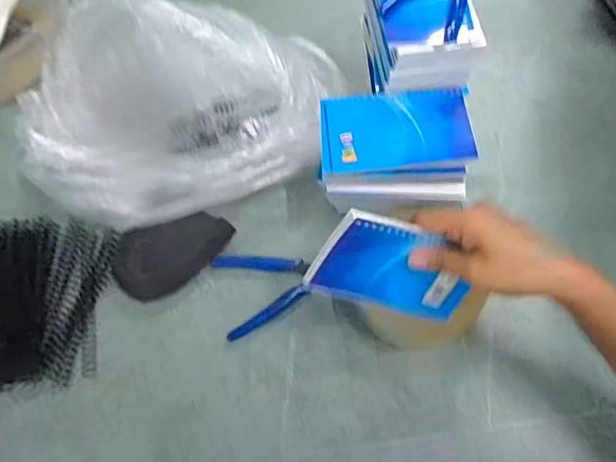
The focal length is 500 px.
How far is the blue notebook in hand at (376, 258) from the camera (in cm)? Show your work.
Opposite edges: (320, 251), (469, 289)
Real span ≈ 12.1 cm
Span in the image = √((469 - 320)² + (289 - 251)²) = 154 px
Depth = focal length · real span / span in the image = 500 · 12.1 / 154 = 39.3 cm
